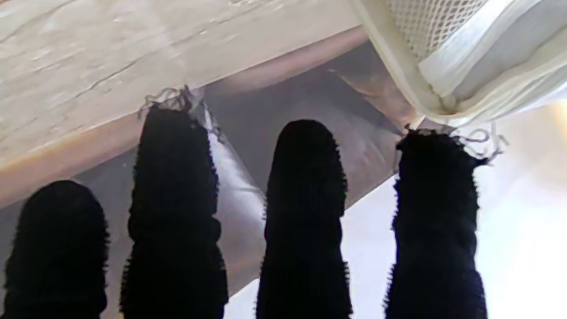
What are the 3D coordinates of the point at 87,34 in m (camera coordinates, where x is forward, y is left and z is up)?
(0.269, 0.103, 0.066)

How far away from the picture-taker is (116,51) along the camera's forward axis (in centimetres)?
32.0

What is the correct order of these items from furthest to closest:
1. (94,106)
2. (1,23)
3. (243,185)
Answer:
(243,185)
(94,106)
(1,23)

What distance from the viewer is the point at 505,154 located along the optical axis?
3.058ft

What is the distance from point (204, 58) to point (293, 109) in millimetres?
224

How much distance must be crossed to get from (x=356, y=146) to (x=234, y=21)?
35.8 cm

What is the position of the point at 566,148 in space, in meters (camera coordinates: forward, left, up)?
(1.034, -0.562, 0.021)

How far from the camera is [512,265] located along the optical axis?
832mm

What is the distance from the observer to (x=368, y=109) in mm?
759

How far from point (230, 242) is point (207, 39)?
0.752 feet

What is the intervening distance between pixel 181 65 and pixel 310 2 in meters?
0.130

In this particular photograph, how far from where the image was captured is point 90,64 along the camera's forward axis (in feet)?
1.044

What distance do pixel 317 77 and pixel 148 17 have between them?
1.488 feet

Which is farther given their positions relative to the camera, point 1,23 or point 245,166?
point 245,166

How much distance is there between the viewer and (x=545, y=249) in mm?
887

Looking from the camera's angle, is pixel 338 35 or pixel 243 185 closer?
pixel 243 185

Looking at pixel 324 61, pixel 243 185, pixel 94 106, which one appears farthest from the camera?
pixel 324 61

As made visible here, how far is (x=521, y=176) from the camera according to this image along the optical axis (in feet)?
3.049

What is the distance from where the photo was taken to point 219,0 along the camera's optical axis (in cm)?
33.0

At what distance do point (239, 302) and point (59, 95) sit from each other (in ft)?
0.921

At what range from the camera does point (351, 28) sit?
81.0 centimetres

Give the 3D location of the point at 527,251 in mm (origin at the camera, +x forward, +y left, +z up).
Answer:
(863, -409, -155)
